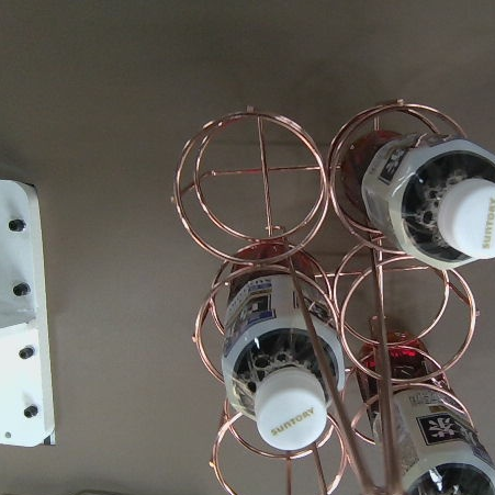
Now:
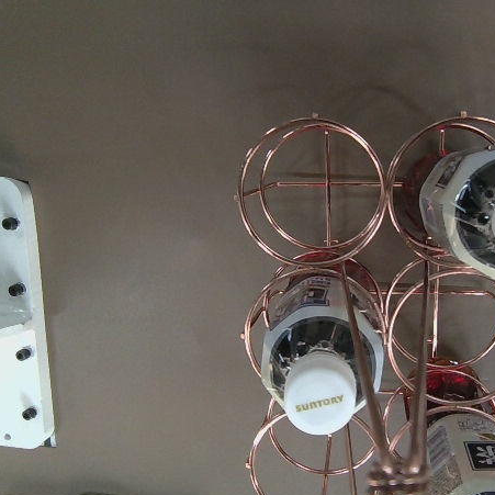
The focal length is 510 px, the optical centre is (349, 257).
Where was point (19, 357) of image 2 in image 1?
[22, 355]
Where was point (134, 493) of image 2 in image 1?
[132, 490]
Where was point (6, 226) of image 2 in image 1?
[12, 228]
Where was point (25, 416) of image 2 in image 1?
[27, 414]
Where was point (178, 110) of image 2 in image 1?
[181, 117]
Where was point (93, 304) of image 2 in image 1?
[96, 304]
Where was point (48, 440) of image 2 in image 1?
[48, 438]
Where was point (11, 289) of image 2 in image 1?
[16, 289]
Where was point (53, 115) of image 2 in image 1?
[60, 121]
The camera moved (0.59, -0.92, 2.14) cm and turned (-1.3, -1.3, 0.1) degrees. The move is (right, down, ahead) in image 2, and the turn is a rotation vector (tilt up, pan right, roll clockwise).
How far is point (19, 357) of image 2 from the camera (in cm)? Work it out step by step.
Same point in image 1: (22, 355)
Lens distortion: small
Corrected for the turn = (22, 355) rotated by (1.3, 1.3, -0.1) degrees = (40, 342)
Disparity in x = 40 - 19 = 21 px
Pixels from centre = 40 - 349 = -309 px
Depth = (focal length × move right - pixels from centre × move ahead) / disparity = (510 × 0.59 - (-309) × 2.14) / 21 = (300.9 - (-661.26)) / 21 = 962.16 / 21 = 45.8 cm
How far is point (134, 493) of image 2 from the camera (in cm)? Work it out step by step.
Same point in image 1: (132, 490)
Lens distortion: small
Corrected for the turn = (132, 490) rotated by (1.3, 1.3, -0.1) degrees = (148, 474)
Disparity in y = 474 - 493 = -19 px
Pixels from centre = 474 - 257 = 217 px
Depth = (focal length × move down - pixels from centre × move ahead) / disparity = (510 × (-0.92) - 217 × 2.14) / (-19) = (-469.2 - 464.38) / (-19) = -933.58 / (-19) = 49.1 cm
